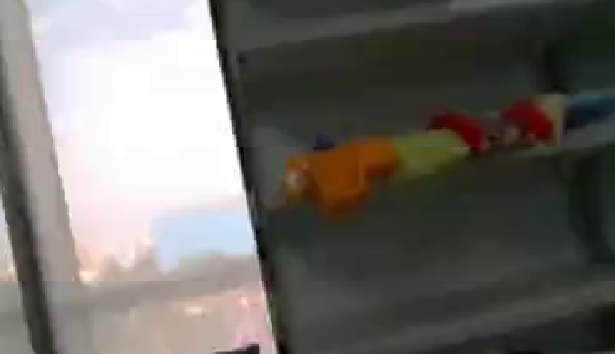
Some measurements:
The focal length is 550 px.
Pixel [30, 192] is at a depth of 117 cm.
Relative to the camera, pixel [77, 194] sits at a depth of 116 cm.
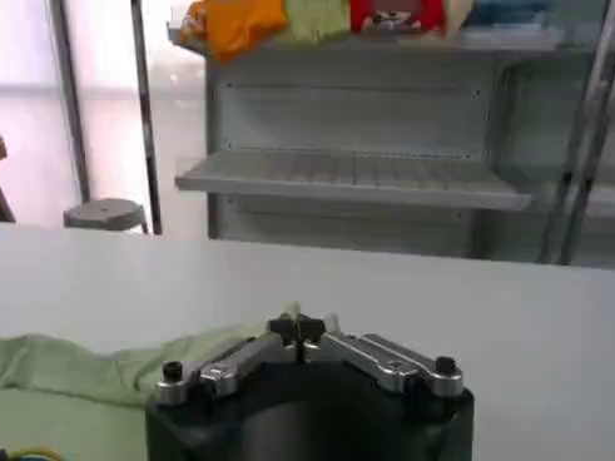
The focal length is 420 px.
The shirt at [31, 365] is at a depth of 30 cm.
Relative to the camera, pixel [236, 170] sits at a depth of 117 cm.
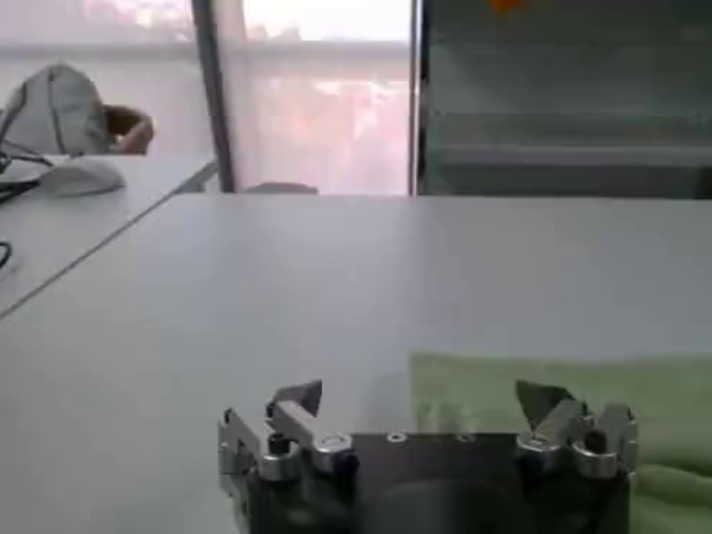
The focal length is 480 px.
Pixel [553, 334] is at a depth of 34 cm.
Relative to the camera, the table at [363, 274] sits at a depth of 43 cm.
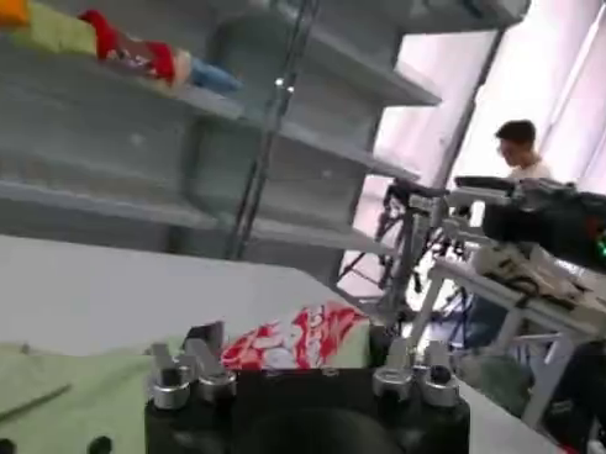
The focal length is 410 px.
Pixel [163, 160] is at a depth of 150 cm.
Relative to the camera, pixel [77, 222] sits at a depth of 136 cm.
